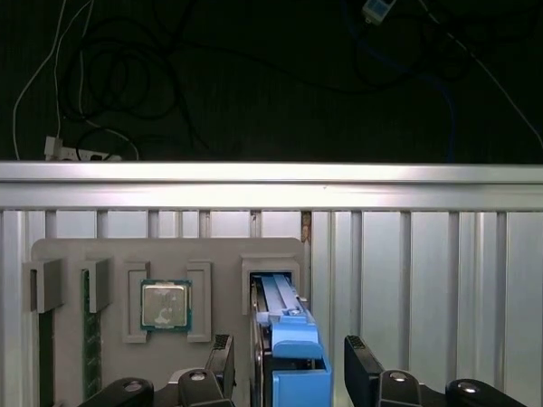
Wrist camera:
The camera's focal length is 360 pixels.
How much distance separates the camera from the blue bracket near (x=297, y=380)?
12.1 cm.

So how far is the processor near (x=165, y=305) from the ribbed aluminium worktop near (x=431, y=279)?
20.8 cm.

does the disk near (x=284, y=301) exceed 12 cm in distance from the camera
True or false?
True.

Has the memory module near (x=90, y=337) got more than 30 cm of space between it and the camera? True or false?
False.

